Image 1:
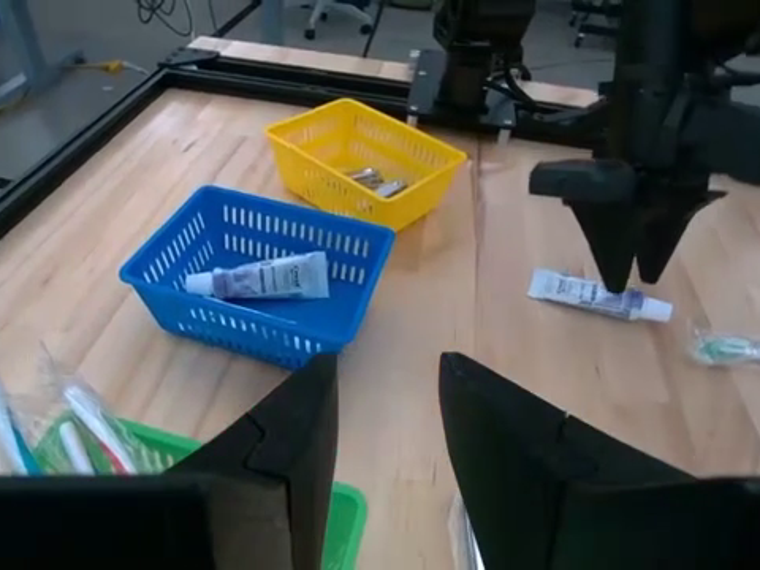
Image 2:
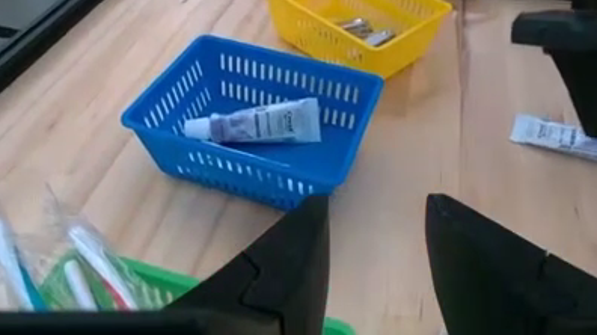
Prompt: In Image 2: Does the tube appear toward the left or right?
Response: Right

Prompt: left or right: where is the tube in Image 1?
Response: Right

